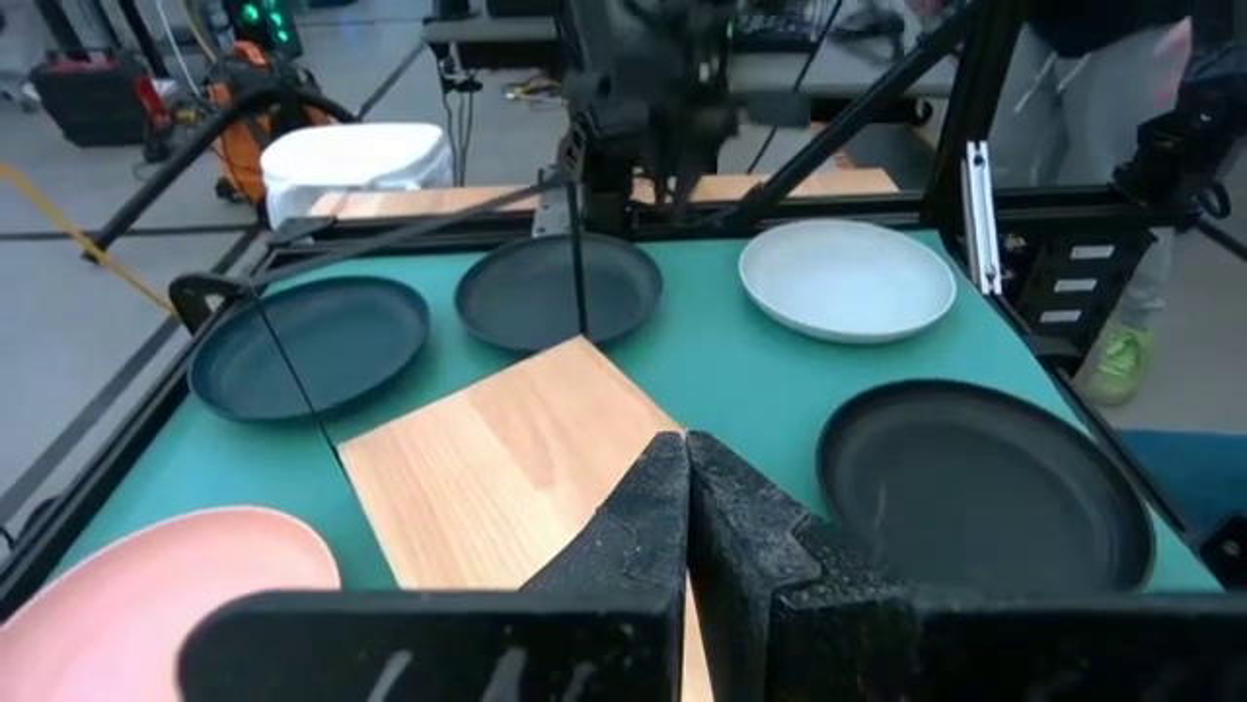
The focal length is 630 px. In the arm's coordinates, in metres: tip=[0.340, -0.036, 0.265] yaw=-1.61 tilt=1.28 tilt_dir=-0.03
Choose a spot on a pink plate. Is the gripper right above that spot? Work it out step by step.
Pink plate: at (92, 636)
Where the gripper would land: below the image
Offset right in the image ≈ -0.331 m
Offset up in the image ≈ 0.117 m
Image right, in the arm's axes = (cos(yaw), sin(yaw)) = (cos(-1.61), sin(-1.61)) = (-0.039, -0.999)
Image up, in the arm's axes = (-sin(yaw), cos(yaw)) = (0.999, -0.039)
Move = offset right * image right + offset up * image up = -0.331 * (-0.039, -0.999) + 0.117 * (0.999, -0.039) = (0.130, 0.326) m
Target = tip + move = (0.340, -0.036) + (0.130, 0.326) = (0.470, 0.290) m
Distance to move = sqrt(0.130^2 + 0.326^2) = 0.351 m
Lined up (within 0.02 m)? 0.351 >= 0.02, so no
